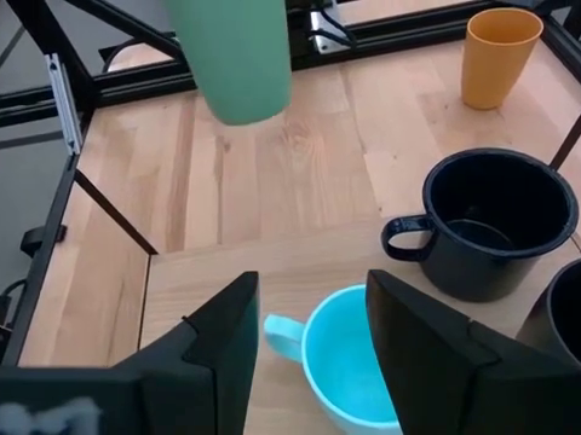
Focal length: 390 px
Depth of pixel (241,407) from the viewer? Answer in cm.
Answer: about 8.0 cm
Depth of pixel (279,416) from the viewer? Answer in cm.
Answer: about 30.2 cm
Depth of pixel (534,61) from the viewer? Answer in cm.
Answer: about 57.3 cm
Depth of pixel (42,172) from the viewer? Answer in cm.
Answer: about 190.0 cm
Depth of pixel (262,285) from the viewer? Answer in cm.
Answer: about 37.2 cm
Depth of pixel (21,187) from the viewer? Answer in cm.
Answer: about 185.0 cm
